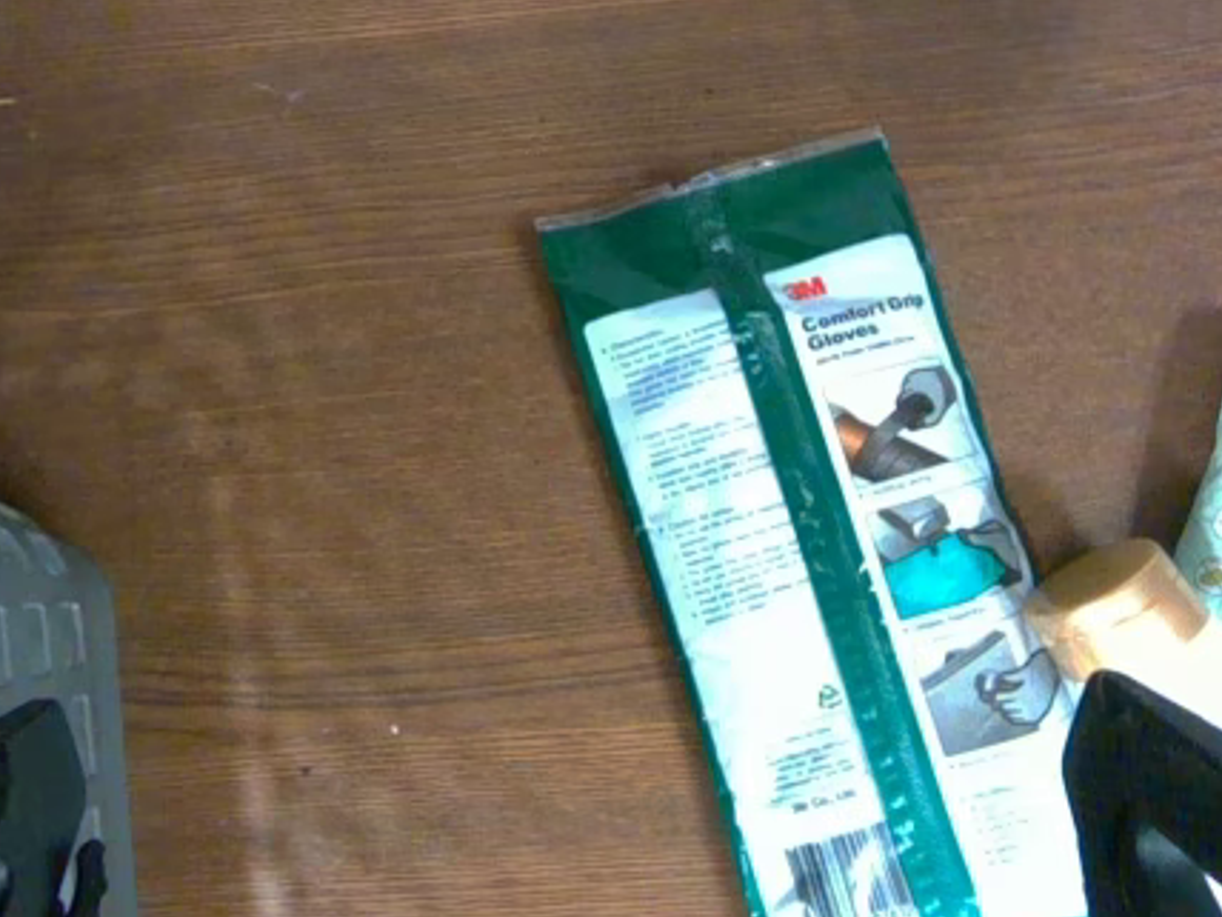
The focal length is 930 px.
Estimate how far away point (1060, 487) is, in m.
0.341
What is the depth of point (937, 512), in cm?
32.8
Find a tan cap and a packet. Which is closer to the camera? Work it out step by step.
Tan cap: at (1114, 607), depth: about 29.4 cm
Packet: at (780, 392), depth: about 33.9 cm
Compare the depths: 29.4 < 33.9
Closer to the camera: tan cap
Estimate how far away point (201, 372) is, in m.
0.372
